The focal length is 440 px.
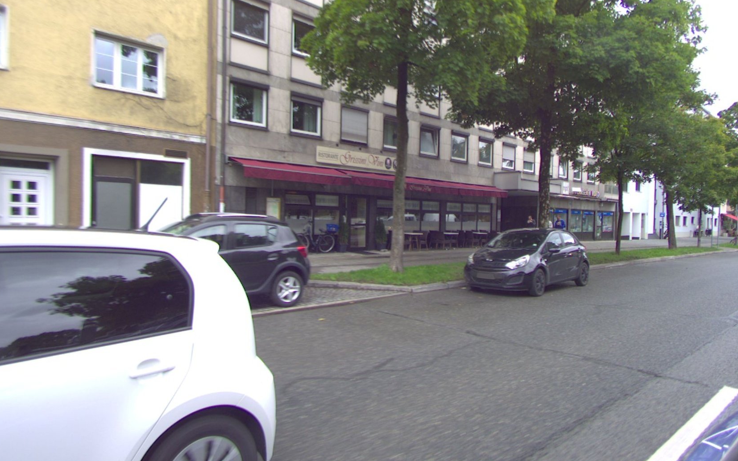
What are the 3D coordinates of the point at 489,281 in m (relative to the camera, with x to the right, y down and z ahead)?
(2.66, 1.09, 9.86)

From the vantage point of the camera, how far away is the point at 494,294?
9837 mm

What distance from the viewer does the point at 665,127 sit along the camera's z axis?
18085mm

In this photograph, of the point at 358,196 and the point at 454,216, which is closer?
the point at 358,196

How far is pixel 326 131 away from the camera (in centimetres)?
1652

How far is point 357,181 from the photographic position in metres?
16.3

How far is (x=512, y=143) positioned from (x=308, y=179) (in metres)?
15.0

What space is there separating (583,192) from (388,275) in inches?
1019

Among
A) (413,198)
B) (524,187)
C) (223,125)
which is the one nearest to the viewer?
(223,125)

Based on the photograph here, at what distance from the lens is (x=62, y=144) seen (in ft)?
36.1

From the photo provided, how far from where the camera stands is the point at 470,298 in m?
9.22

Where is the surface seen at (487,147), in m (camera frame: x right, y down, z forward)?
(6.53, -4.42, 24.51)

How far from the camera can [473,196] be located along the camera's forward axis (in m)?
22.9

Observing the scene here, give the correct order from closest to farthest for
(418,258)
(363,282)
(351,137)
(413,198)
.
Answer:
(363,282) < (418,258) < (351,137) < (413,198)

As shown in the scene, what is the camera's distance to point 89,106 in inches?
447

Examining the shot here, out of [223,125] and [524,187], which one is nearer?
[223,125]

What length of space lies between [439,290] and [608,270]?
8.22 metres

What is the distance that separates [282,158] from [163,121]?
400 cm

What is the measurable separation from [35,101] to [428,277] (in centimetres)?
1045

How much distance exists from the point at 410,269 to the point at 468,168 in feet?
40.5

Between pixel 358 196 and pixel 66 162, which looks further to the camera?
pixel 358 196

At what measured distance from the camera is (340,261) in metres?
13.8

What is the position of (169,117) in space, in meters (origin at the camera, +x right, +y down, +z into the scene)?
(-5.79, -3.18, 12.75)
